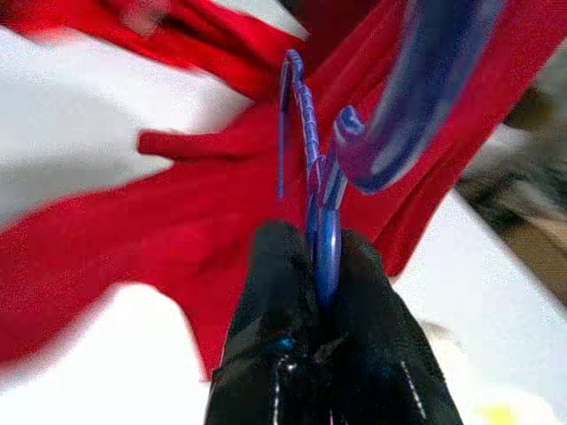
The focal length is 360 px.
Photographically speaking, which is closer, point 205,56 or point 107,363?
point 107,363

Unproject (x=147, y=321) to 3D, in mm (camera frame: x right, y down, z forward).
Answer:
(-100, 82, 265)

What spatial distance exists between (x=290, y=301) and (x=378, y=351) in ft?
0.054

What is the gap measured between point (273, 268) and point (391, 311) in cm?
2.3

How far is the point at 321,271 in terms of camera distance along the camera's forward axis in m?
0.072

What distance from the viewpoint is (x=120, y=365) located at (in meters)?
0.242

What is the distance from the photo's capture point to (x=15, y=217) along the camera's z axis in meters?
0.277

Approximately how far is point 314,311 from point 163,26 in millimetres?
575

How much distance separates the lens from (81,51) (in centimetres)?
44.9

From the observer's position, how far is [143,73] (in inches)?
18.76

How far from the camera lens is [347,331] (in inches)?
2.46

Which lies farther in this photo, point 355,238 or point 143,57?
point 143,57

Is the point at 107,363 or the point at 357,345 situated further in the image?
the point at 107,363

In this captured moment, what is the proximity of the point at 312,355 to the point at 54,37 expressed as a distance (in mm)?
535

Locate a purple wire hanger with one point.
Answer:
(312, 150)

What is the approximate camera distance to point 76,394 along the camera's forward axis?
0.734 feet

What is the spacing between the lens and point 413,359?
5.7 cm

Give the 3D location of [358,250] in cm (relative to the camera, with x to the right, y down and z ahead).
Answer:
(1.6, 0.9, 7.8)
